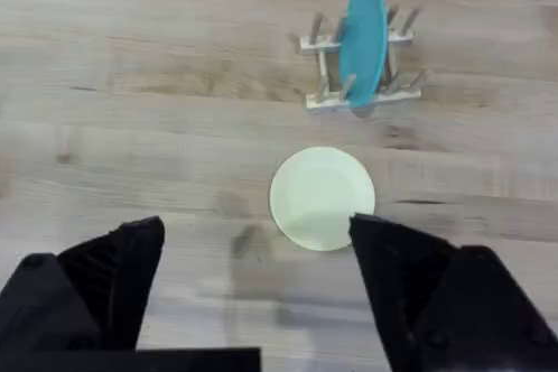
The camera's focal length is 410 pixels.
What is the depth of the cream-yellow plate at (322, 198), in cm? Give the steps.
Real size ≈ 11.5 cm
Edges: (288, 239), (352, 156)
Size in pixels = √((352 − 288)² + (239 − 156)²) = 105 px
Distance = focal length × real size ÷ size in pixels = 410 × 11.5 ÷ 105 = 44.9 cm
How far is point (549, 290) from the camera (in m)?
0.440
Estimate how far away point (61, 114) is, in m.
0.476
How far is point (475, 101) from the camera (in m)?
0.465
